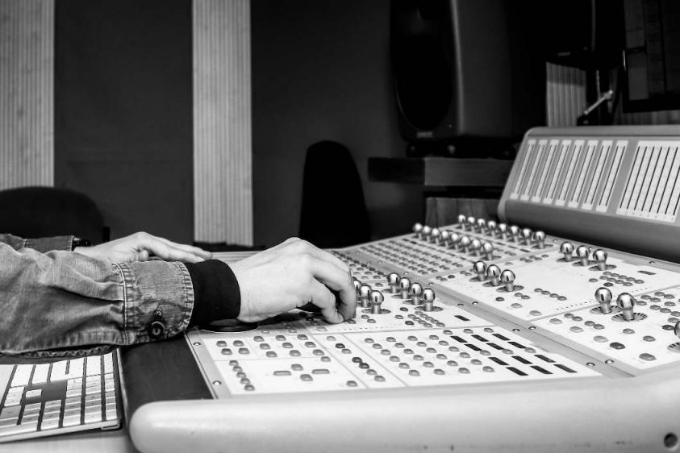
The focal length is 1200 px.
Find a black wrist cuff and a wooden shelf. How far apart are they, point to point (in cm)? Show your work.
Black wrist cuff: pixel (214, 292), depth ≈ 154.5 cm
Wooden shelf: pixel (441, 172), depth ≈ 259.4 cm
Gap in the image plane ≈ 40.0 cm
Depth gap = 259.4 - 154.5 = 104.9 cm
Distance = √(gap in the image plane² + depth gap²) = √(40.0² + 104.9²) = 112.3 cm
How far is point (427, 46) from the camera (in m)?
2.822
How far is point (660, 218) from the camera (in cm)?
186.8
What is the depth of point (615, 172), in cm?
201.7
